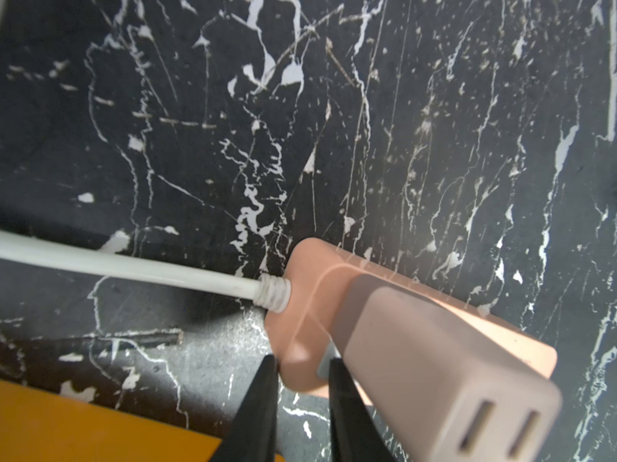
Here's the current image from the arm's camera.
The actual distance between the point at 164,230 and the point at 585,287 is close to 11.2 in.
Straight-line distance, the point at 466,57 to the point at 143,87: 5.6 in.
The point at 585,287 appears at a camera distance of 7.8 in.
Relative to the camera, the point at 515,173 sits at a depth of 6.0 in.
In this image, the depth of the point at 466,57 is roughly 4.9 in.
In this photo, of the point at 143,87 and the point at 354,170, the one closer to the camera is the point at 143,87.
